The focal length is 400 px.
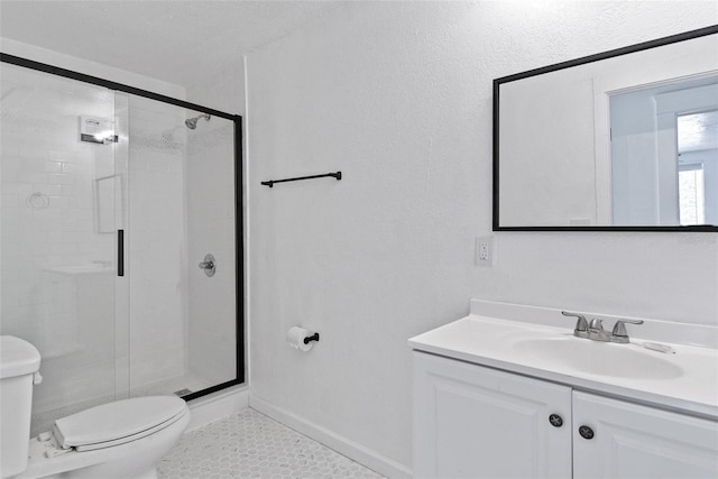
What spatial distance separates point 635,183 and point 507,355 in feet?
2.22

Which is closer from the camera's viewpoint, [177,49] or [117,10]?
[117,10]

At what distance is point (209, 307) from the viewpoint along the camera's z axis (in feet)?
8.48

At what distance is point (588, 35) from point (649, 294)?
0.85m

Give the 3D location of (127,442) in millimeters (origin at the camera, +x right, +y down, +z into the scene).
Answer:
(-891, 781, 1521)

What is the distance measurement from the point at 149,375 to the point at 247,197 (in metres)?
1.20

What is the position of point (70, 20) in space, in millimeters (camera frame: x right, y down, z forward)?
(-1537, -1164, 2104)

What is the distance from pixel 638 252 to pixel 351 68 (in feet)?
4.78

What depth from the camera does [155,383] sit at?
2.31 metres

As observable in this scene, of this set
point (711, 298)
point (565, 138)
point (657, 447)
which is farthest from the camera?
point (565, 138)

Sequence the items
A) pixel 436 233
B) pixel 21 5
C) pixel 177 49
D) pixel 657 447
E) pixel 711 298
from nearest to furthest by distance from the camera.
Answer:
pixel 657 447, pixel 711 298, pixel 436 233, pixel 21 5, pixel 177 49

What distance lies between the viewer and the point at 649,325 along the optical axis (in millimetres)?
1182

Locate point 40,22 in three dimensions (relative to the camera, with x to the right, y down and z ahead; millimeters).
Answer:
(-1707, -1162, 2121)

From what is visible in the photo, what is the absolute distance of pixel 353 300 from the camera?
1.95 metres

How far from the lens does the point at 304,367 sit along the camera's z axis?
2209mm

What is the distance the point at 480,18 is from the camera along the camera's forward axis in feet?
4.99

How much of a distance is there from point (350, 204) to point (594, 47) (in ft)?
3.74

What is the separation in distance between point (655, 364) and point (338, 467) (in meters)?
1.41

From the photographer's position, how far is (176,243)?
2.52 meters

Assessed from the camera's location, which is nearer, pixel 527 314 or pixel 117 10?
pixel 527 314

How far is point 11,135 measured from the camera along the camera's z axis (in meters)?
1.76

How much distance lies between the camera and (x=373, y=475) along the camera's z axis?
5.94ft
